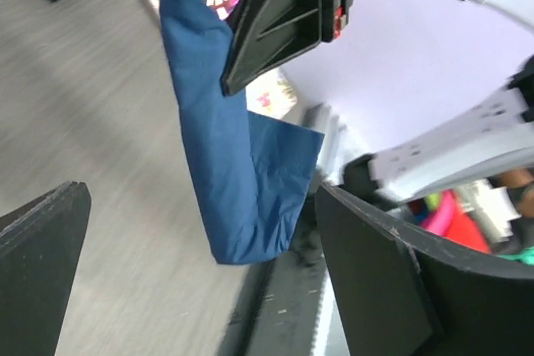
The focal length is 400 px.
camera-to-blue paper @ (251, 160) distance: 25.4 cm
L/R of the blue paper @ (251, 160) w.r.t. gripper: right
